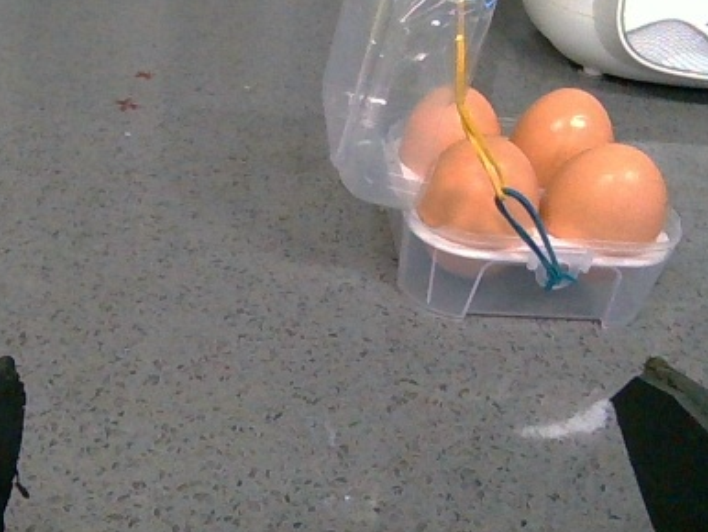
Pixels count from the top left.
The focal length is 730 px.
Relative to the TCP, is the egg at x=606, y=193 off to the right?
Yep
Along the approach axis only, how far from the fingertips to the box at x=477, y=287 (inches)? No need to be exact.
5 inches
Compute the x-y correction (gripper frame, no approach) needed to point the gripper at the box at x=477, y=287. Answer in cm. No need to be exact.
Right by 7 centimeters and down by 8 centimeters
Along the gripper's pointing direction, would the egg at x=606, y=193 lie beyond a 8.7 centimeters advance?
Yep
